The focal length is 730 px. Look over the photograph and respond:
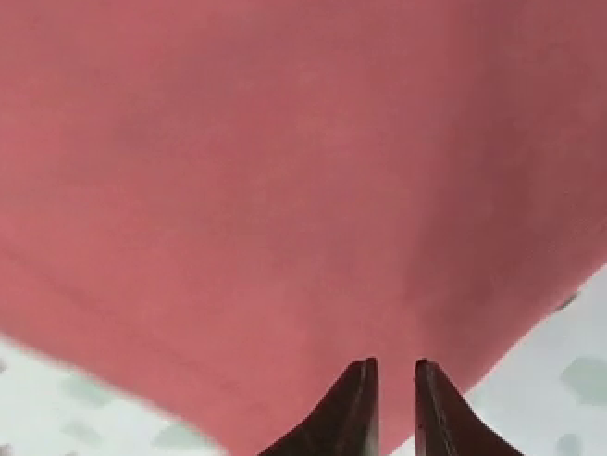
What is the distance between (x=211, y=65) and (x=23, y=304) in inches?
3.64

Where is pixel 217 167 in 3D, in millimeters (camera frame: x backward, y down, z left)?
(-164, -13, 18)

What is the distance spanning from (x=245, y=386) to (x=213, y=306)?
29 mm

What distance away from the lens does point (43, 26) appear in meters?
0.156

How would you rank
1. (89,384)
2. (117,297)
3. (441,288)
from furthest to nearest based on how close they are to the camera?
(89,384) → (117,297) → (441,288)

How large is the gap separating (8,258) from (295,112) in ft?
0.294

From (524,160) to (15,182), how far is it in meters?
0.117

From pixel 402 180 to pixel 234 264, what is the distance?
0.158ft

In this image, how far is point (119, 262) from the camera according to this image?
0.186 meters

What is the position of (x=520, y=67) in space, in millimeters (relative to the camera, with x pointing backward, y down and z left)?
(-134, -30, -40)

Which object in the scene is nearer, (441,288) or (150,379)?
(441,288)

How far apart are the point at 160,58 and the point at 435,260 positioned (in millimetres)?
71

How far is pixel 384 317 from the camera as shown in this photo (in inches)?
6.80

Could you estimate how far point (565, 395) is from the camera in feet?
0.600

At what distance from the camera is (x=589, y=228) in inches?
5.79

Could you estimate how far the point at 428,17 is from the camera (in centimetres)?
13.3

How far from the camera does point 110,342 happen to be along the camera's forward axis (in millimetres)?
204

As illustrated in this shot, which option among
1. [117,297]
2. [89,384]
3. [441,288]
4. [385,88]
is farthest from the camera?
[89,384]

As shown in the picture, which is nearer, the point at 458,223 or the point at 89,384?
the point at 458,223

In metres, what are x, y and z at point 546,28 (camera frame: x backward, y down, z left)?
(-0.129, -0.036, -0.044)

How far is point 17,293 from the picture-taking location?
0.200m

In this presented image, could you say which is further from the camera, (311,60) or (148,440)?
(148,440)

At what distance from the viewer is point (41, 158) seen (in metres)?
0.175
